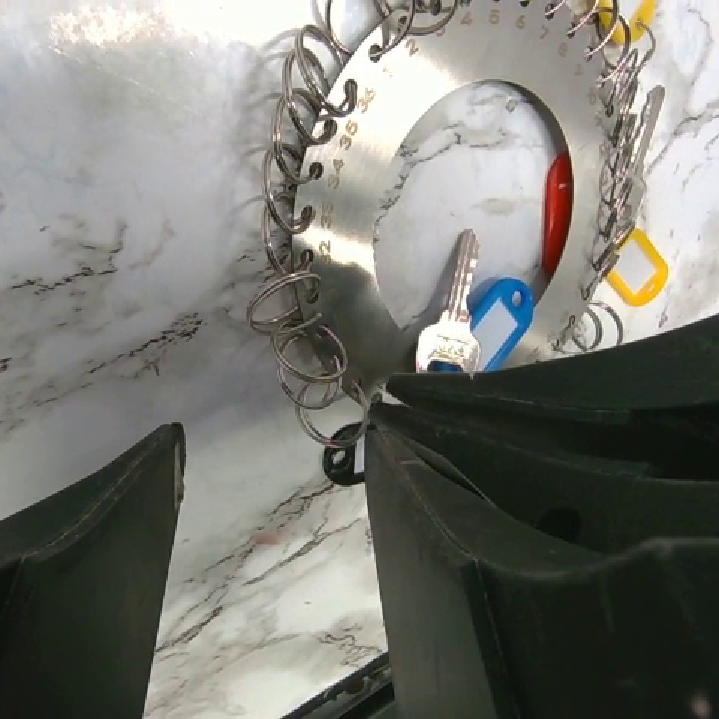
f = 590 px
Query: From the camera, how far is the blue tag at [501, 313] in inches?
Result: approximately 8.1 inches
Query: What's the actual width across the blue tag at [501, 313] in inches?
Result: approximately 1.1 inches
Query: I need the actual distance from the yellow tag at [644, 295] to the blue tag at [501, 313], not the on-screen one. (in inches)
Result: approximately 4.2 inches
